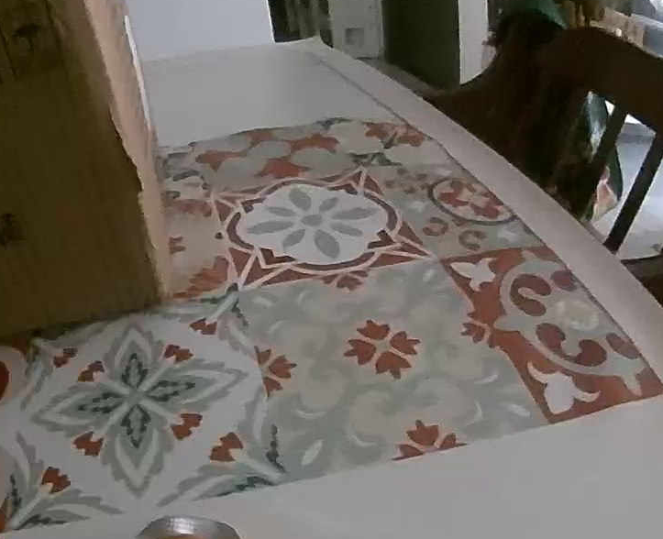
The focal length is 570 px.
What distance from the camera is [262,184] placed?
0.319 meters

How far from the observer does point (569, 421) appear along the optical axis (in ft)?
0.589

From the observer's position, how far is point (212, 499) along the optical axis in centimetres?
15.2

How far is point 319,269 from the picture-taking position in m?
0.247

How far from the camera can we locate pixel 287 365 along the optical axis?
0.652 feet

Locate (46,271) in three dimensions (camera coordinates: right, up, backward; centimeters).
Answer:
(-10.7, 0.3, -19.7)

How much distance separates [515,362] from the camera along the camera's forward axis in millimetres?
201

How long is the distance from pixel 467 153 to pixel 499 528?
255 millimetres

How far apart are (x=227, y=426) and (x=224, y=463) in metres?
0.015

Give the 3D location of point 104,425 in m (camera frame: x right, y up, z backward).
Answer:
(-0.076, -0.052, -0.174)

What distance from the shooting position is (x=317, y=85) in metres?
0.481

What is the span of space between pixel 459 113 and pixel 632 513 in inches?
19.55

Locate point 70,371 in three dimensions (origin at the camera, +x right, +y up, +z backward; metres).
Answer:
(-0.099, -0.037, -0.197)

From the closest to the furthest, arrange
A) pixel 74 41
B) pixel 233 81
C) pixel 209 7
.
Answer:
pixel 74 41
pixel 233 81
pixel 209 7

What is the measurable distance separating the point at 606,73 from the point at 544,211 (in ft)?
0.875

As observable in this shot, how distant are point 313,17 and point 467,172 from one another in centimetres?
359.4

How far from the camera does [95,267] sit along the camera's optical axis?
0.664 feet

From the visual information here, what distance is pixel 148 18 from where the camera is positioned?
1.240m

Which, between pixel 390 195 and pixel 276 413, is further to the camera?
pixel 390 195

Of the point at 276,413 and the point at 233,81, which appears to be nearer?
the point at 276,413

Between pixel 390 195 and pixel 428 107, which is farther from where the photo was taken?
pixel 428 107

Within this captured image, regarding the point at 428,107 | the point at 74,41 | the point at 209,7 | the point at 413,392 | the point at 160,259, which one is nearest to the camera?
the point at 74,41

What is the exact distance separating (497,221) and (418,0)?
9.733 feet
